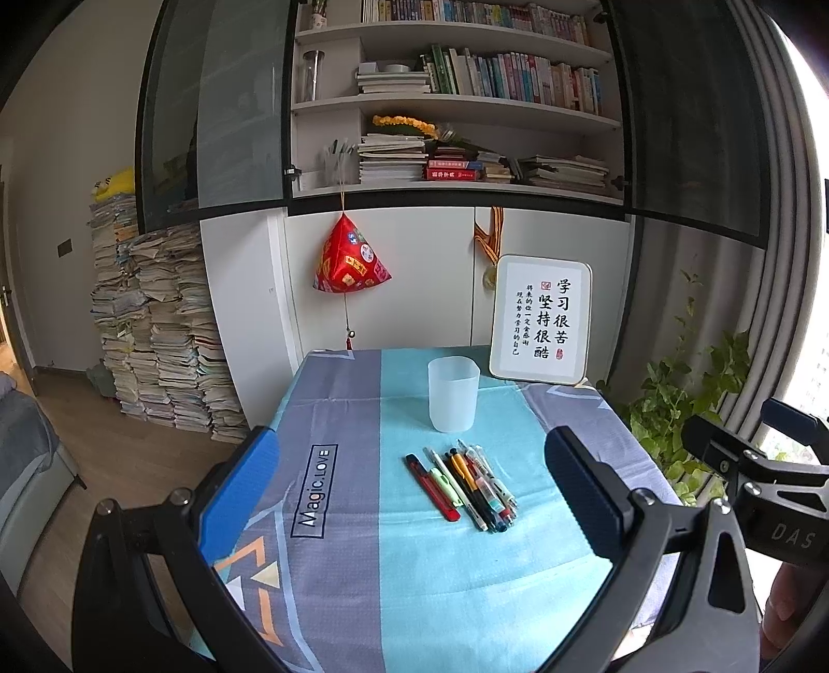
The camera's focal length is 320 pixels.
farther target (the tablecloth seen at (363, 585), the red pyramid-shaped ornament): the red pyramid-shaped ornament
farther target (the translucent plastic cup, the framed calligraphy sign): the framed calligraphy sign
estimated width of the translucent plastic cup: 3 inches
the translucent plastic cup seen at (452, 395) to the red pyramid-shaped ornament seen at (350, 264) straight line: 17 inches
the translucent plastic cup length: 5 inches
